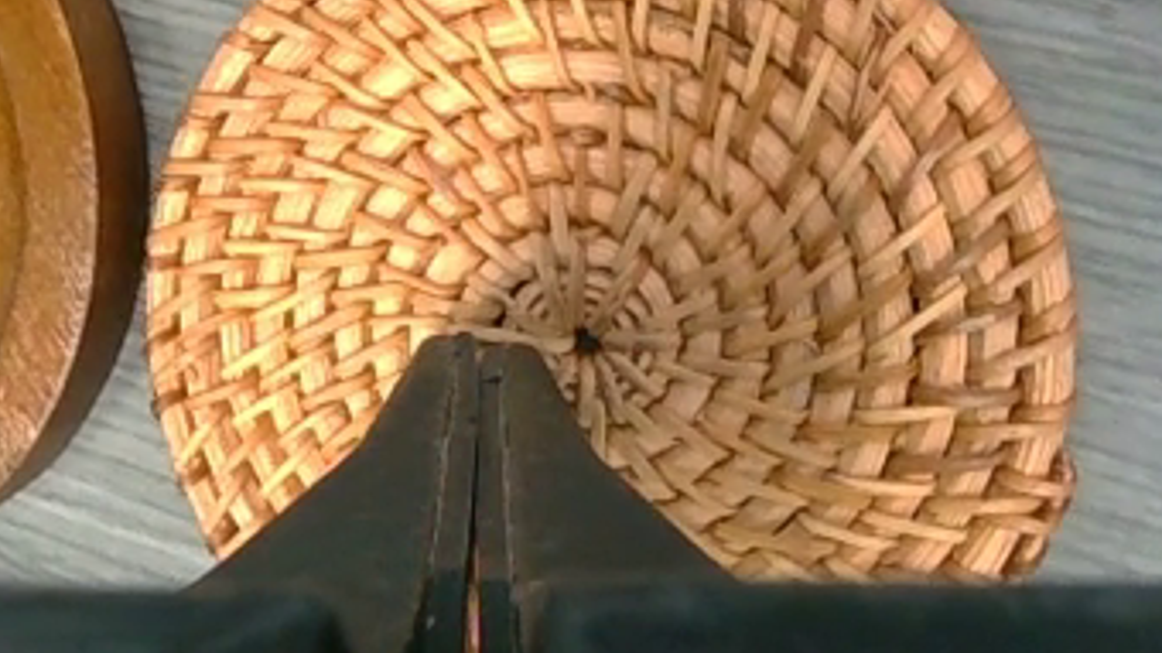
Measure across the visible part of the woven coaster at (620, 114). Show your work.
Physical span ≈ 9.9 cm
Edges: (159, 203), (1058, 223)
Span in the image = √((1058 − 159)² + (223 − 203)²) = 899 px
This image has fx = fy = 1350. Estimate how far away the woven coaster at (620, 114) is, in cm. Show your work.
Depth = focal length × physical span ÷ span in the image = 1350 × 9.9 ÷ 899 = 14.9 cm
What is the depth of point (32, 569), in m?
0.181
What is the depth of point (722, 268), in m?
0.141
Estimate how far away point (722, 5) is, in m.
0.139
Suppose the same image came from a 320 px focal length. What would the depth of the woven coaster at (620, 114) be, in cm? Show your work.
Depth = focal length × physical span ÷ span in the image = 320 × 9.9 ÷ 899 = 3.5 cm
